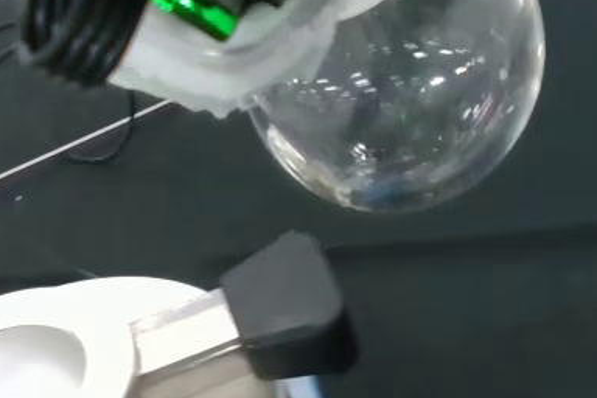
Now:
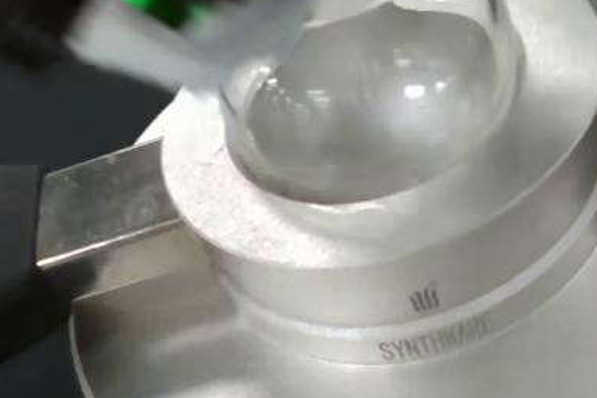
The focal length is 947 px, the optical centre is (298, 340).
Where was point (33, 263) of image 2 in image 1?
out of view
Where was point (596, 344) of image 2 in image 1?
out of view
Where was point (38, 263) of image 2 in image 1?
out of view
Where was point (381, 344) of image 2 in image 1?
out of view
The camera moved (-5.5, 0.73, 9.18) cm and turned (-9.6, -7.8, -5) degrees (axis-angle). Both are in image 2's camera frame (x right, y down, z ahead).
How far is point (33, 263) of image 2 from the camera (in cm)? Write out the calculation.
Same point in image 1: out of view, so can't triangulate
Estimated depth ≈ 17.0 cm
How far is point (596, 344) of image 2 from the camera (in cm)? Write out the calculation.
Same point in image 1: out of view, so can't triangulate
Estimated depth ≈ 15.1 cm
